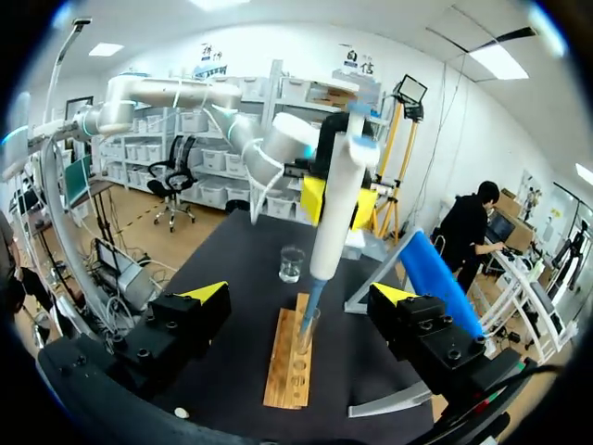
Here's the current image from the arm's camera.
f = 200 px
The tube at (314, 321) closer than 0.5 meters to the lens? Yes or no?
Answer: yes
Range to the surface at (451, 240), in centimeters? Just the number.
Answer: 120.0
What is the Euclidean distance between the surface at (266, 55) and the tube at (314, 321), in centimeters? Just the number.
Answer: 271.2
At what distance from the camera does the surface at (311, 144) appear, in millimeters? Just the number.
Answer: 374
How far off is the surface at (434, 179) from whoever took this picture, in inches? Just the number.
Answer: 86.0
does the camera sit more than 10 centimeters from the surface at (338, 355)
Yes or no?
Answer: yes
